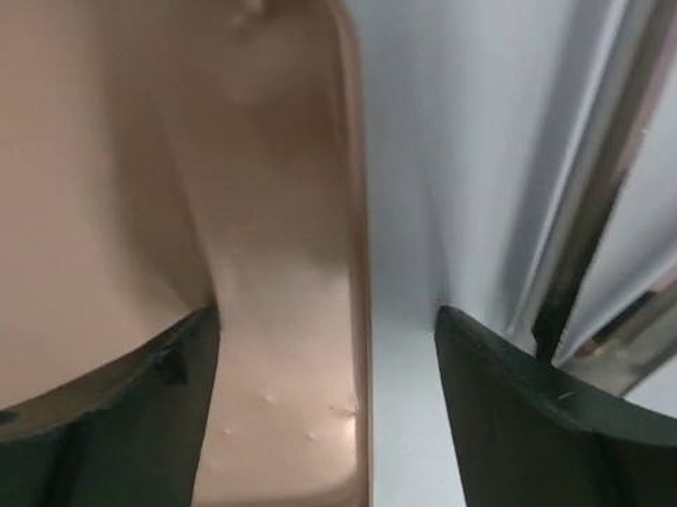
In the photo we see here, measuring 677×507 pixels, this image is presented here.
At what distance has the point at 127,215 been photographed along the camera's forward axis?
134 mm

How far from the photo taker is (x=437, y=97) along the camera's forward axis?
121 millimetres

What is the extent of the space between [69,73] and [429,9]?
0.257ft

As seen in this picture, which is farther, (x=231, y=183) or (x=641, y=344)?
(x=641, y=344)

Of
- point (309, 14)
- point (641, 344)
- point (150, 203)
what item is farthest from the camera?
point (641, 344)

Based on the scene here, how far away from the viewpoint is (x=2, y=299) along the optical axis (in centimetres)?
14.6

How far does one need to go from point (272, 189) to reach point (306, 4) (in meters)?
0.042

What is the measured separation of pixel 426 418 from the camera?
17.0 cm

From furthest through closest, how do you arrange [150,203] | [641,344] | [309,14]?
[641,344], [150,203], [309,14]

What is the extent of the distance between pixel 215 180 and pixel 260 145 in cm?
1.4

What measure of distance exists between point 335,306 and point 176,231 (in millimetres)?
46

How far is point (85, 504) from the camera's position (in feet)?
0.235

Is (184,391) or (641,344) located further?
(641,344)

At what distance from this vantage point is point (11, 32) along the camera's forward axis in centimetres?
11.3

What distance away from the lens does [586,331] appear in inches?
6.05

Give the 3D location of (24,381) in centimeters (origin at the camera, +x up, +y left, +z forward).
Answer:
(-3.8, 9.4, 16.0)

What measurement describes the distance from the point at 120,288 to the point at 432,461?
11.2 centimetres

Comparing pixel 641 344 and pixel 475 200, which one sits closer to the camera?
pixel 475 200

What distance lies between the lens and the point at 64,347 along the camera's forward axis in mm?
154

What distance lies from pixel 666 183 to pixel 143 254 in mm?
131

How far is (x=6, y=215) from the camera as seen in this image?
0.134m

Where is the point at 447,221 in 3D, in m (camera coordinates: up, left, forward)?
(0.008, -0.027, 0.136)

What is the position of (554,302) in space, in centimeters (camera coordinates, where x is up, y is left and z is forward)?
(-1.3, -5.8, 14.8)
